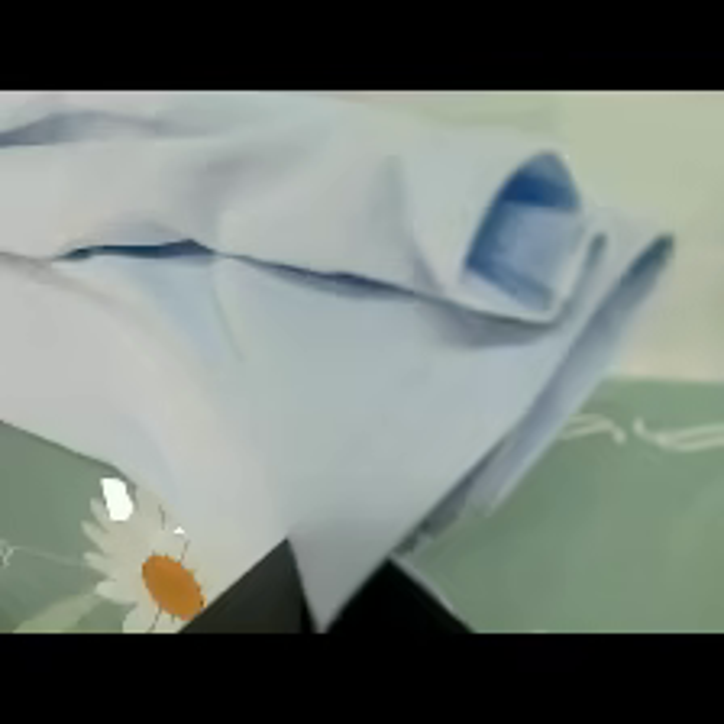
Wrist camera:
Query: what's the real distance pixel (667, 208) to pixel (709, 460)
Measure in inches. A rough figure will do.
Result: 3 inches
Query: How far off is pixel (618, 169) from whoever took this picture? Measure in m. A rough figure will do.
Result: 0.21 metres
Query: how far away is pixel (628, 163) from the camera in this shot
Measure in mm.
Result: 209 millimetres
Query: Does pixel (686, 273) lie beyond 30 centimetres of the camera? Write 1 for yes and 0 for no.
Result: 0
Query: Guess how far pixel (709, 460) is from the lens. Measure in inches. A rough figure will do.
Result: 9 inches
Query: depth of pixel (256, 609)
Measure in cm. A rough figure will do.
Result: 14 centimetres
